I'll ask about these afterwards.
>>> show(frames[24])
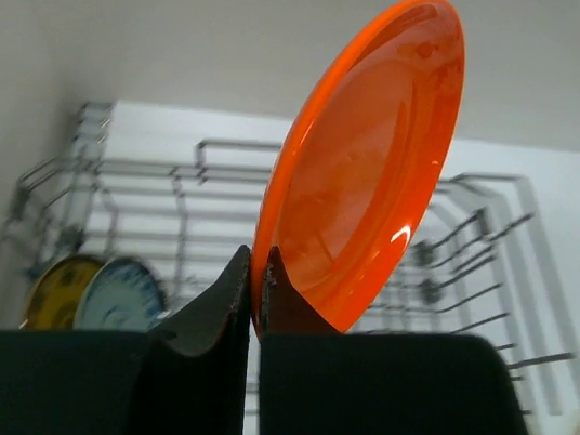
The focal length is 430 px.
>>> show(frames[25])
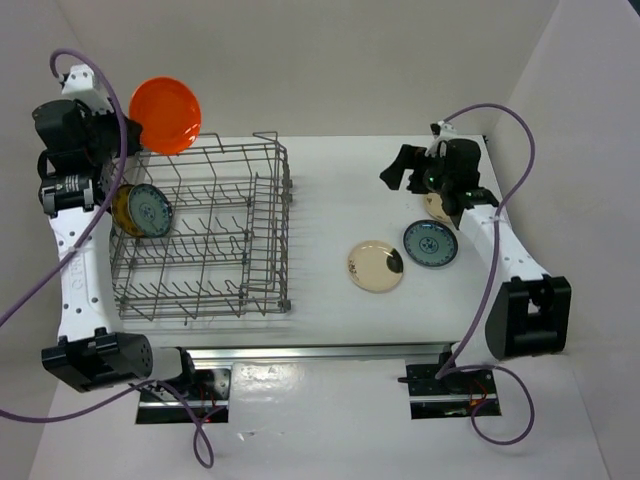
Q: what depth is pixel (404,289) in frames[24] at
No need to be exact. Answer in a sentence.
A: Pixel (404,289) in frames[24] is at a depth of 584 millimetres.
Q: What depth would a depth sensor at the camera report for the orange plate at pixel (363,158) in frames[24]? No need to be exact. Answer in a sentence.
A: The camera sees the orange plate at pixel (363,158) in frames[24] at a depth of 207 millimetres.
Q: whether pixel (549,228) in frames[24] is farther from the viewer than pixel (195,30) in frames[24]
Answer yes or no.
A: yes
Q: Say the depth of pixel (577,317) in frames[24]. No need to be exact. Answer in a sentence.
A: The camera is separated from pixel (577,317) in frames[24] by 623 millimetres.
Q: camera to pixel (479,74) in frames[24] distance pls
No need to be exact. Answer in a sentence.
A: The distance between the lens and pixel (479,74) in frames[24] is 581 millimetres.
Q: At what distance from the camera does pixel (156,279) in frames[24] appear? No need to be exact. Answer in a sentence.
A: From the lens, pixel (156,279) in frames[24] is about 485 millimetres away.
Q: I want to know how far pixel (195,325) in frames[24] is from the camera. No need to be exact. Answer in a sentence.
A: The camera depth at pixel (195,325) in frames[24] is 81 millimetres.
